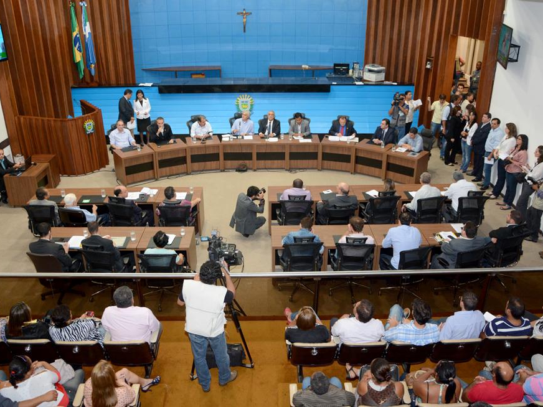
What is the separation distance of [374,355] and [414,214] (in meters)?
4.29

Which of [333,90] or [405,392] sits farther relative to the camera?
[333,90]

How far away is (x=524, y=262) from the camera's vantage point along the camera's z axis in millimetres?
8416

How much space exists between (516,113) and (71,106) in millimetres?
11097

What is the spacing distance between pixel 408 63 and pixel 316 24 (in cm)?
314

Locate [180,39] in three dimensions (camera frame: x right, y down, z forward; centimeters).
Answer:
(-284, -514, 1596)

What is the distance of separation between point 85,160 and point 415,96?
8.97m

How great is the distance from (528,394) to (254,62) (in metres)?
13.7

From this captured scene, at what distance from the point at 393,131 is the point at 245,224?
4.77 metres

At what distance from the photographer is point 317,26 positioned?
15.9m

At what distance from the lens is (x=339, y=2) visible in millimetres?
15484

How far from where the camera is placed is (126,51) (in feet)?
50.5

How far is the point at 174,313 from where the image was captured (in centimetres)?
598

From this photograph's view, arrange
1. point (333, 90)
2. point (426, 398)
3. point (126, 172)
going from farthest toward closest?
1. point (333, 90)
2. point (126, 172)
3. point (426, 398)

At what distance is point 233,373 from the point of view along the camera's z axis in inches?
202

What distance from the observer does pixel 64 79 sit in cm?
1347

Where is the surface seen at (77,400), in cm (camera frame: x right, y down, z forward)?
(-165, 168, 432)

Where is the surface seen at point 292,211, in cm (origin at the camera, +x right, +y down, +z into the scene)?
(35, 14, 847)

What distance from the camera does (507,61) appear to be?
10.2 m

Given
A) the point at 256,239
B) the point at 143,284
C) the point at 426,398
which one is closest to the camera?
the point at 426,398

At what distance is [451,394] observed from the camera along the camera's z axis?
14.1ft

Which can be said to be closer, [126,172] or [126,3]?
[126,172]

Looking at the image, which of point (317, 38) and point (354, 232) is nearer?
point (354, 232)
